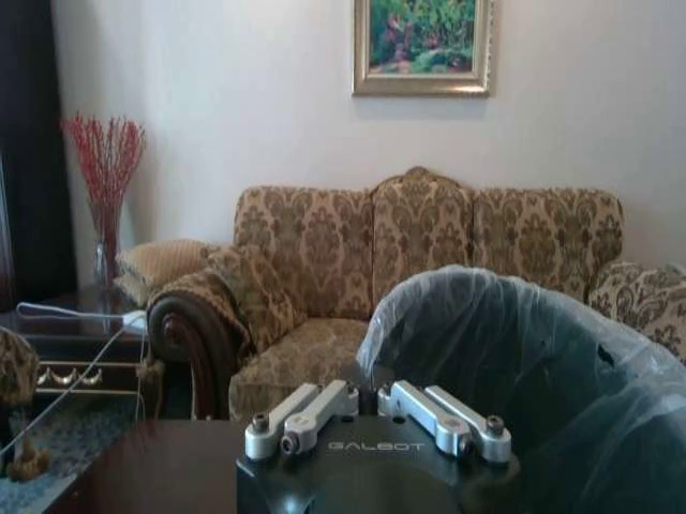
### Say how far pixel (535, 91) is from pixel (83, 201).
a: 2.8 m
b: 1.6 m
a

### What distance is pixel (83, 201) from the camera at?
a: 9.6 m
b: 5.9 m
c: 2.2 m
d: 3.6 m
c

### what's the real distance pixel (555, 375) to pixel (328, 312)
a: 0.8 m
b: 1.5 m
b

